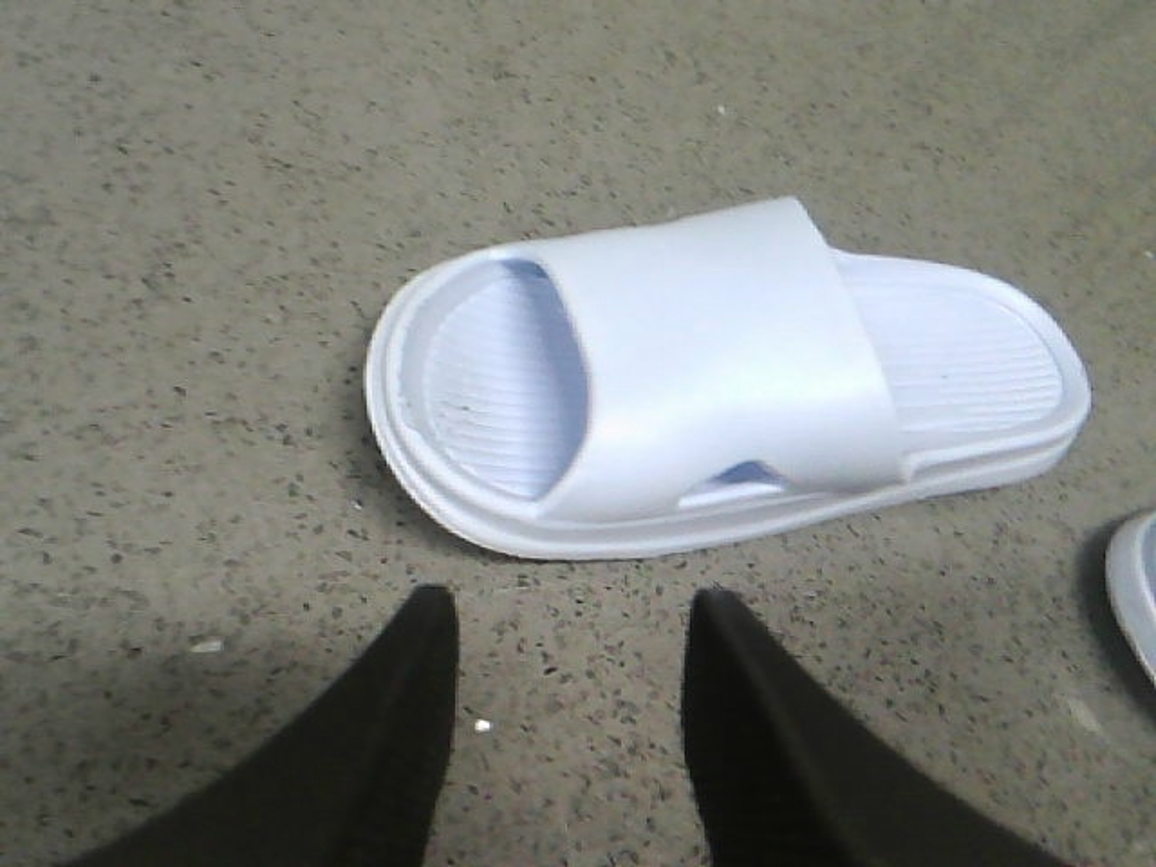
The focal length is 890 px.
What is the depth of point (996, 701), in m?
0.258
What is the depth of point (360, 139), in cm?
28.6
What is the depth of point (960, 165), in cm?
39.5
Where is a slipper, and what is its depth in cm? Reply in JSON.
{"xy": [705, 380], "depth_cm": 21.6}
